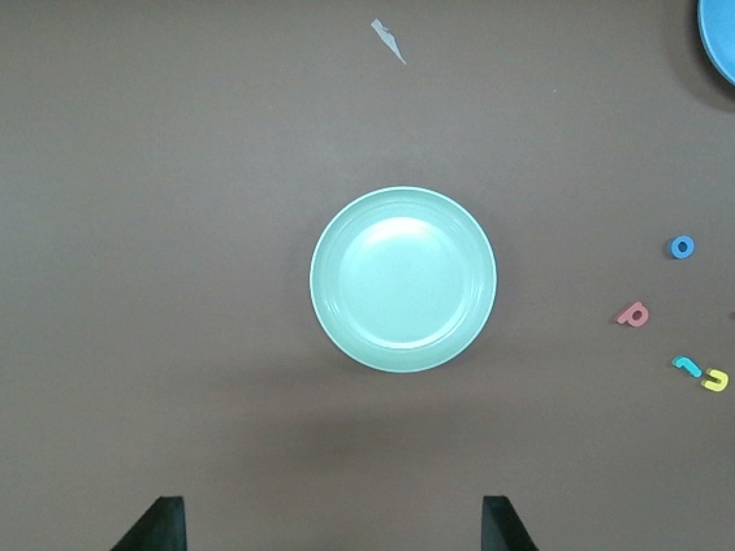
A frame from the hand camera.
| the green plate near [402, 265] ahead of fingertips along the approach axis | 40cm |
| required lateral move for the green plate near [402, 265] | Right |
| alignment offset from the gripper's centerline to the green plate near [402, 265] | 5cm right, then 8cm up |
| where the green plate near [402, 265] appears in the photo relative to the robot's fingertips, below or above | Above |
